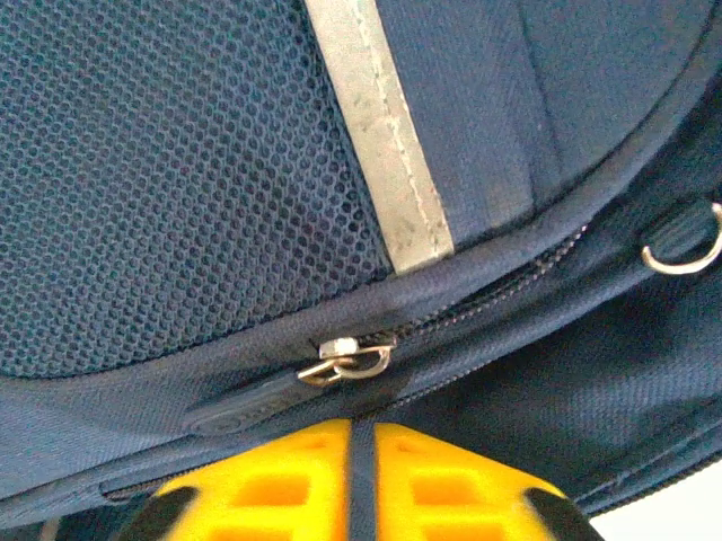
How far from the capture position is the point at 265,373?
88mm

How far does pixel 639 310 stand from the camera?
88 mm

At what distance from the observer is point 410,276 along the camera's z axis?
7.5 centimetres

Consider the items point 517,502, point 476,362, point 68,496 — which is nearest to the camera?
point 517,502

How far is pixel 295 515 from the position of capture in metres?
0.058

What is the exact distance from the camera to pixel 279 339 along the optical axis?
0.082 m

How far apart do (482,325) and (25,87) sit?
3.81 inches

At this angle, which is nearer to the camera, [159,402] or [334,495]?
[334,495]

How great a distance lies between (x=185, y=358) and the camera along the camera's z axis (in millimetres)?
86

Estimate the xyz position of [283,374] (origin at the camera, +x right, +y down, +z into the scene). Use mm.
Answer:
(-15, 19, 86)

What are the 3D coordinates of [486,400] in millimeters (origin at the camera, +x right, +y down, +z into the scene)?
(27, 27, 96)

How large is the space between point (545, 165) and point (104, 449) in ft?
0.364

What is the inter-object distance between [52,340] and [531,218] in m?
0.098

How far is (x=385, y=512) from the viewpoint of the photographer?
6.3 centimetres

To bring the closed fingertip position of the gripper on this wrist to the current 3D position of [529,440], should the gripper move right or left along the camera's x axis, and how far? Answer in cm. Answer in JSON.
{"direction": "right", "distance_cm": 3.4}

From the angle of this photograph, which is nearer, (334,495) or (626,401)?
(334,495)

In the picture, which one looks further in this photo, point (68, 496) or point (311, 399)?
point (68, 496)

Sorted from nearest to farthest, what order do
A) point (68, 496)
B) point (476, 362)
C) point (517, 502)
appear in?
point (517, 502)
point (476, 362)
point (68, 496)

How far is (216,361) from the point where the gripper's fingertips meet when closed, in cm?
3.5

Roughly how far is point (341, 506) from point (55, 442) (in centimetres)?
7.8

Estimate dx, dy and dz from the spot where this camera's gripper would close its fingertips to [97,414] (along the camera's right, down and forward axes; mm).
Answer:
(-58, -6, 2)

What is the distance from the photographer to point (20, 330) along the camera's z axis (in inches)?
3.58

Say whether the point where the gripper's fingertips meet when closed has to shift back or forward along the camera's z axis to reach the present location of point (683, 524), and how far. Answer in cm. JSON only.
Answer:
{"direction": "forward", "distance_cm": 3.4}

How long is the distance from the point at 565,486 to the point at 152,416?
0.088m

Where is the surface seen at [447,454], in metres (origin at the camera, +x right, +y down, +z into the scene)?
(0.015, 0.031, 0.075)

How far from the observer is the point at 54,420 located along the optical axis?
9.9 cm
